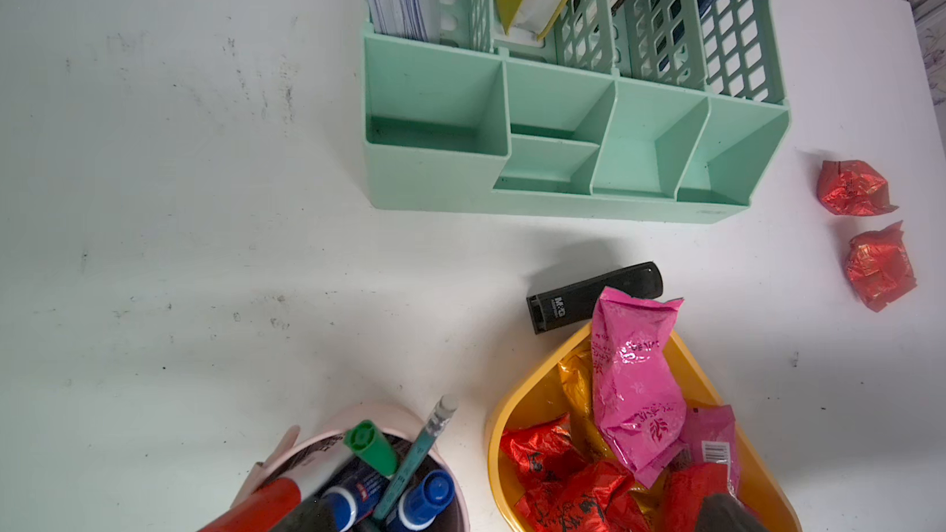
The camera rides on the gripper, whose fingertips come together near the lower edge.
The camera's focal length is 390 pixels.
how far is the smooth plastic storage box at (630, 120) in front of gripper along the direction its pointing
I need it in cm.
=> 27.8 cm
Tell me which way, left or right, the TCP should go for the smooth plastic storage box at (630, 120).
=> right
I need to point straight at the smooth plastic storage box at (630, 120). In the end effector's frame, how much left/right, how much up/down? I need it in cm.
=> 9.0 cm to the right, 6.6 cm up
